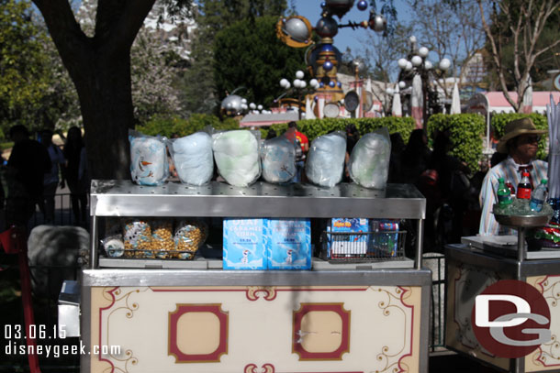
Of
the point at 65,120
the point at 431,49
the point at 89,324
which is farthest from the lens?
the point at 65,120

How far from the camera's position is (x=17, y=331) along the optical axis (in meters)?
5.17

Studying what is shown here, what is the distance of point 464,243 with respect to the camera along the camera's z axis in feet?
13.9

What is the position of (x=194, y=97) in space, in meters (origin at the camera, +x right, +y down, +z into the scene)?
(-8.35, -8.66, 58.66)

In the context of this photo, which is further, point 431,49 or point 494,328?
point 431,49

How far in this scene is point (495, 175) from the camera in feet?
14.6

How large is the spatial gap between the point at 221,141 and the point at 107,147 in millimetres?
2299

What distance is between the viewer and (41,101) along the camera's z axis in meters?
35.4

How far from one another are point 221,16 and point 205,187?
58687 mm

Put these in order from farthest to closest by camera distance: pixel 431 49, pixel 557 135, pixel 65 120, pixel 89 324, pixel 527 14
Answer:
1. pixel 65 120
2. pixel 431 49
3. pixel 527 14
4. pixel 557 135
5. pixel 89 324

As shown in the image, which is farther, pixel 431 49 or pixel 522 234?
pixel 431 49

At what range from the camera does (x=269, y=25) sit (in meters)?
53.5

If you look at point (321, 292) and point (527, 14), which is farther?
point (527, 14)

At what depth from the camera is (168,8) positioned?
8172 millimetres

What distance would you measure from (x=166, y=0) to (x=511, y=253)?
6.15 m

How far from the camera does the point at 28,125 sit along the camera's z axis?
124 ft

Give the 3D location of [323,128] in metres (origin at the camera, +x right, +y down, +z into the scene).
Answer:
(1.86, -2.47, 25.77)

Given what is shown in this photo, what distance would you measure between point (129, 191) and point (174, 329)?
0.85 m

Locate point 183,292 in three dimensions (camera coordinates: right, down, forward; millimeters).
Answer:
(-563, 619, 3504)

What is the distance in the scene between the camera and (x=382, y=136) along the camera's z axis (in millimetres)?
3887

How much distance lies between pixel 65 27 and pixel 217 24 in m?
57.7

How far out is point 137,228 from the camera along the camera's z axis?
3.64 metres

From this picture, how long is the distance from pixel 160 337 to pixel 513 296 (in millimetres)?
2190
